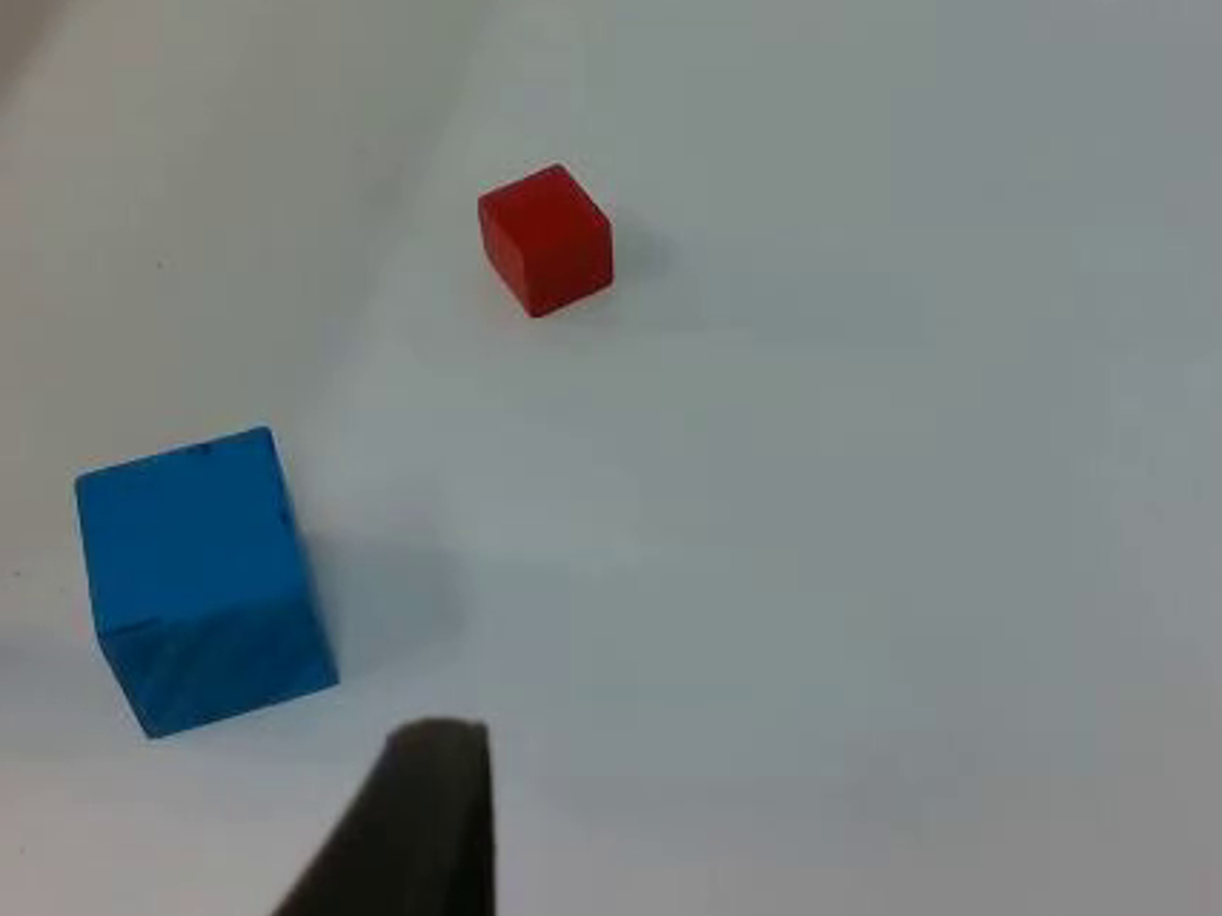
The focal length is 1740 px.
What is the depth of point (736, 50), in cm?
59.0
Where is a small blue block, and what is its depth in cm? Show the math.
Position in the image: (210, 631)
Edge pixels: (162, 453), (233, 715)
Apparent size = sqrt((233 - 162)^2 + (715 - 453)^2) = 271 px
True size ≈ 6.7 cm
Depth = focal length * true size / apparent size = 1740 * 6.7 / 271 = 43.0 cm
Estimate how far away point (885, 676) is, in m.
0.43
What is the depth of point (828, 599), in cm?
44.9
